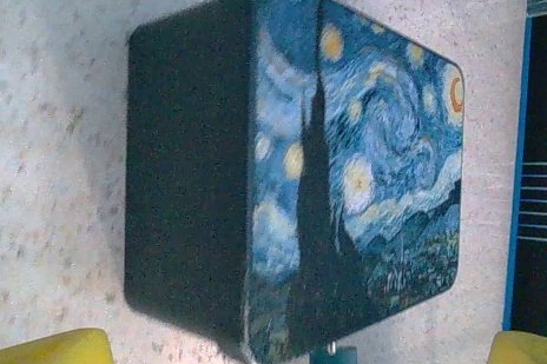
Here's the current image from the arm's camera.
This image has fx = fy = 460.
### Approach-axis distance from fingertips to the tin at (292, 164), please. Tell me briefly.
Along the tool axis, the tin at (292, 164) sits beyond the tool tip by 2.8 in.

